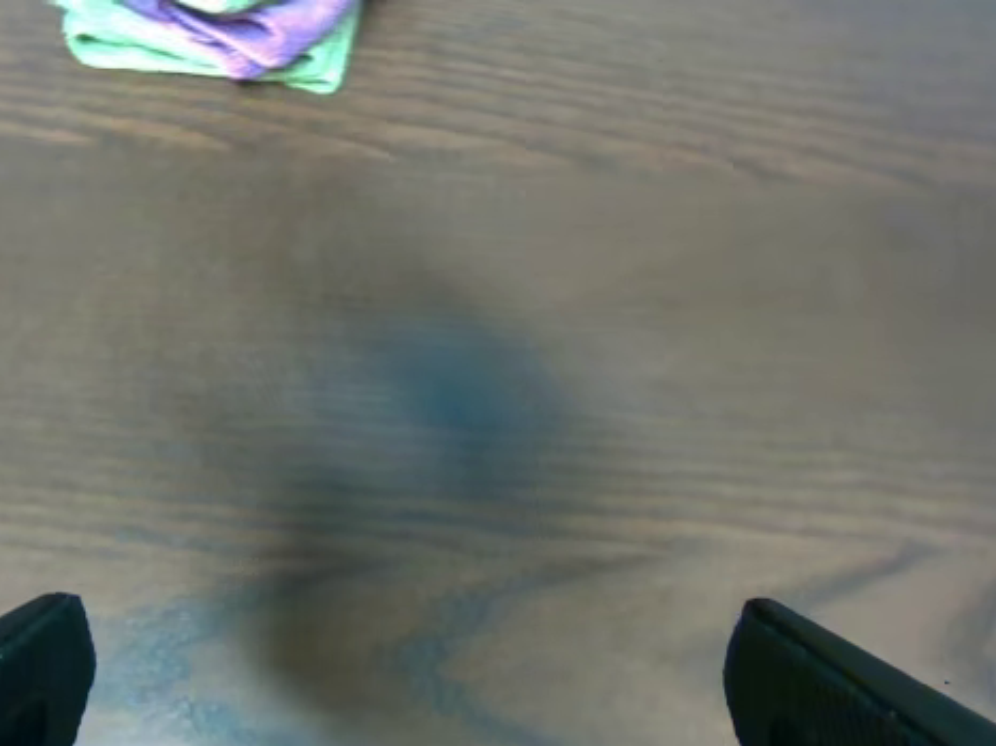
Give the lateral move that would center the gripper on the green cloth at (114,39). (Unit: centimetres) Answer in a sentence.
To line the gripper up with the green cloth at (114,39), it needs to move 12.3 cm left.

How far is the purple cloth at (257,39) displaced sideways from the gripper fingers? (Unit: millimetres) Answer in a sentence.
For the fingers to line up with the purple cloth at (257,39), the hand should shift 60 mm left.

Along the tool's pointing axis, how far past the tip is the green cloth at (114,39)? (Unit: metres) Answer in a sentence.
Depth-wise, along the approach, the green cloth at (114,39) lies in front of the fingers by 0.257 m.

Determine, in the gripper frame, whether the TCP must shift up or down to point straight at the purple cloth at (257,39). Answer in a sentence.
For pointing at the purple cloth at (257,39), the required vertical shift in the gripper's own frame is up.

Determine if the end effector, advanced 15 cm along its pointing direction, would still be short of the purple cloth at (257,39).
Yep

